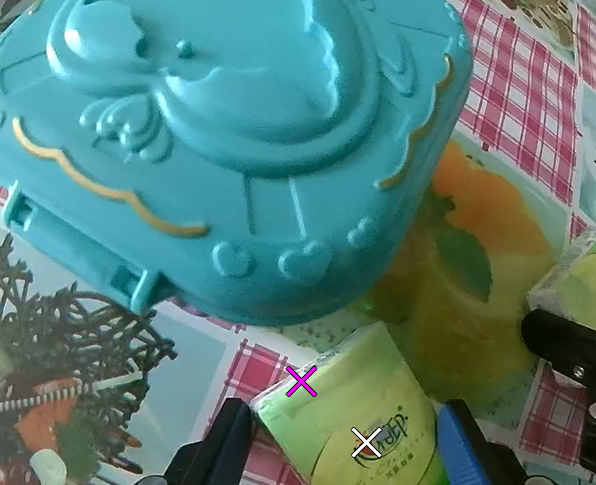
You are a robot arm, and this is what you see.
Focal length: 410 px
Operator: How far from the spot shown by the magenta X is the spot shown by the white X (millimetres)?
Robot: 25 mm.
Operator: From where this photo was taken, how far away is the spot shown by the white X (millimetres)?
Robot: 102 mm.
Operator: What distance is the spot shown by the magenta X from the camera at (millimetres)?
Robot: 107 mm.
